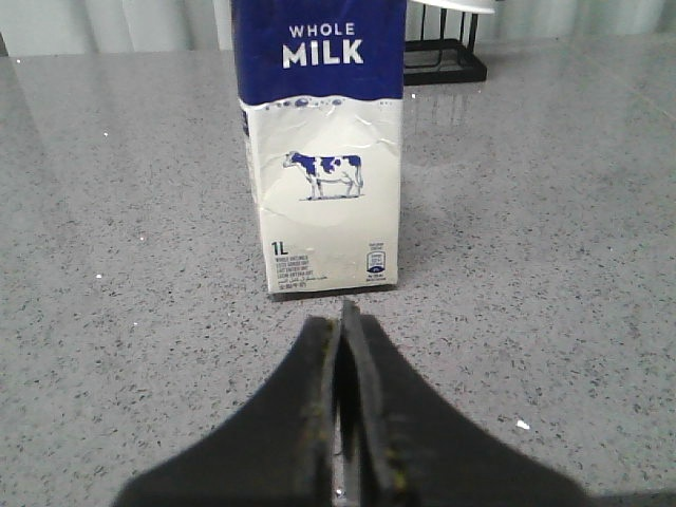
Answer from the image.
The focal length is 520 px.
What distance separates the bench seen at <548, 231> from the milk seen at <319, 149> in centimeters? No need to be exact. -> About 18 cm.
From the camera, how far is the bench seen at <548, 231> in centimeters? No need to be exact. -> About 35 cm.
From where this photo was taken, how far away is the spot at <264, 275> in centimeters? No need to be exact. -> About 32 cm.
